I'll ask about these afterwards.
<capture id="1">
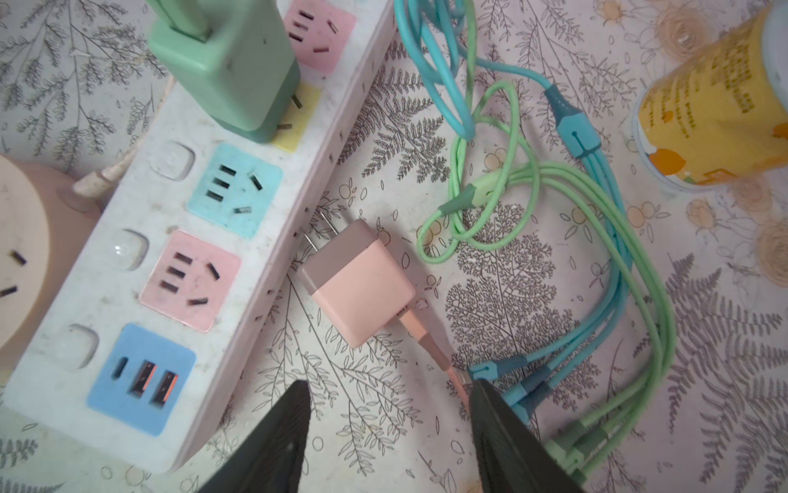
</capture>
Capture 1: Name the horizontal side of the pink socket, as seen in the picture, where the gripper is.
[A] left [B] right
B
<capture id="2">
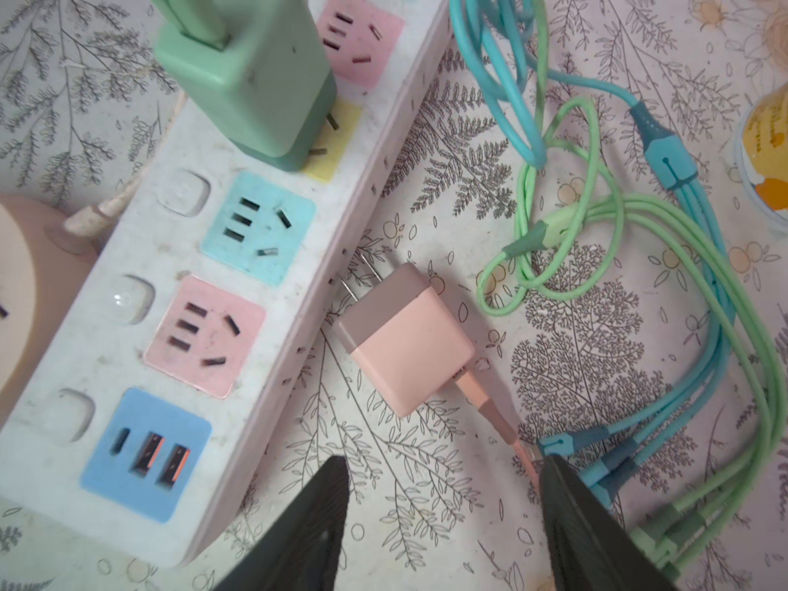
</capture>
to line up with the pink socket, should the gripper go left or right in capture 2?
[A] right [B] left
B
